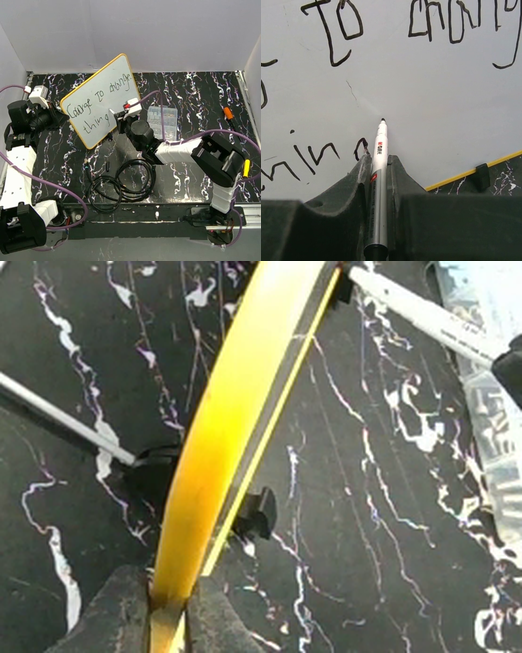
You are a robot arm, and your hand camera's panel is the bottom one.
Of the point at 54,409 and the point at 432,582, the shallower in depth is the point at 54,409.
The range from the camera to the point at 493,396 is four hundred seventy-four millimetres.
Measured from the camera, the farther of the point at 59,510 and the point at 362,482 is the point at 362,482.
